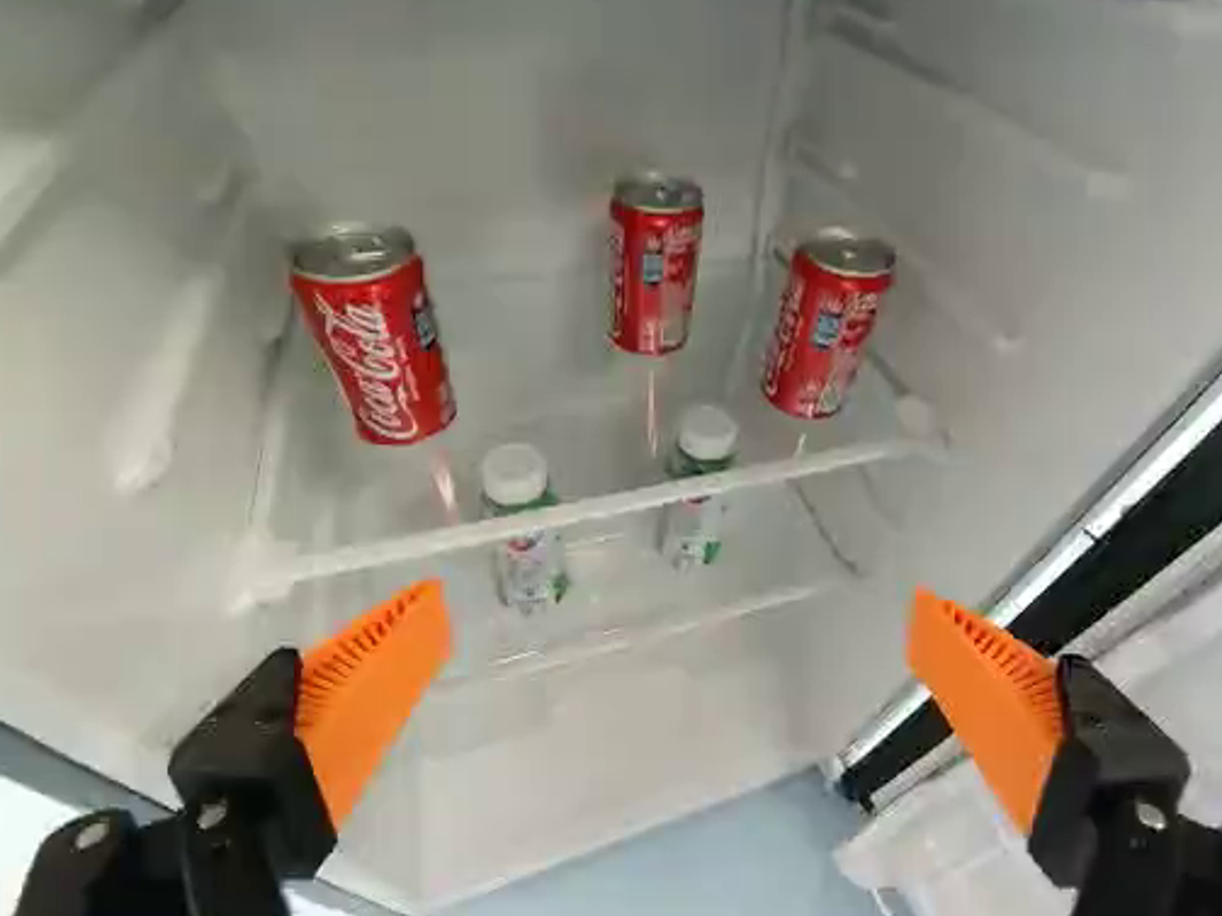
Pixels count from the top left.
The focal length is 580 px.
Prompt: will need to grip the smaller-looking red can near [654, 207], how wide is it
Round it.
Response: 5 centimeters

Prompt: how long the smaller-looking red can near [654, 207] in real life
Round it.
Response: 11 centimeters

